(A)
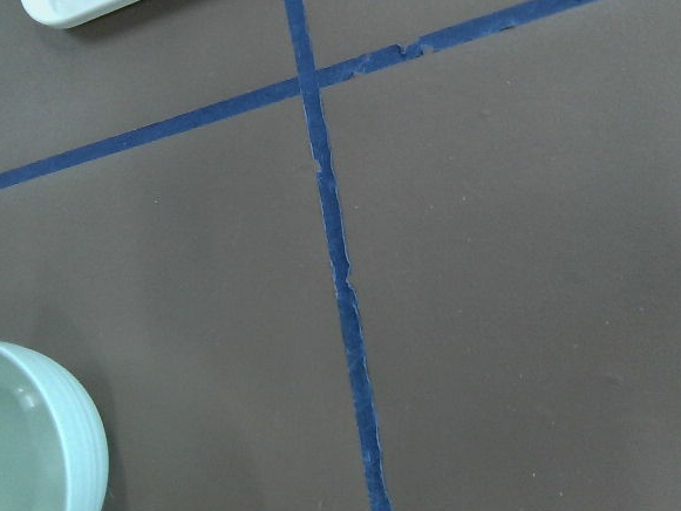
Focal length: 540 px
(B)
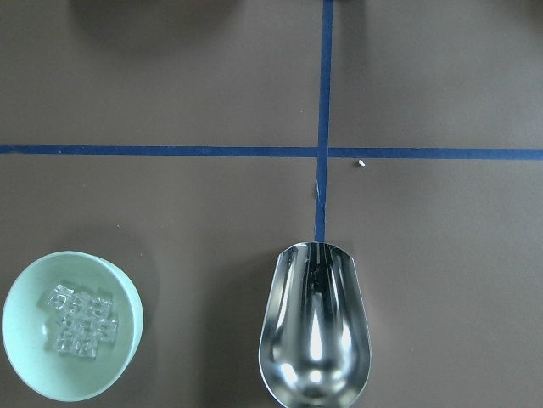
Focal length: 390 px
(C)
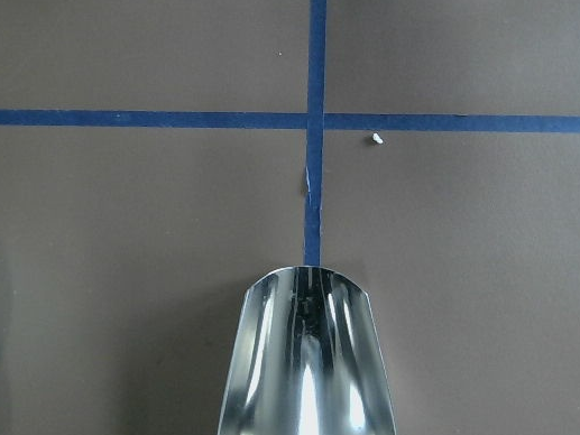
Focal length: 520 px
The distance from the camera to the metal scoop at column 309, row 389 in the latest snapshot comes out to 29.5 cm.
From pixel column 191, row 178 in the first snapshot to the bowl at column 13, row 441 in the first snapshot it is 17.7 cm.
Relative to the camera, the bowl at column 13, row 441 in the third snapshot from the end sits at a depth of 29.8 cm.
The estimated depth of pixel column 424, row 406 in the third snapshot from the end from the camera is 24.8 cm.
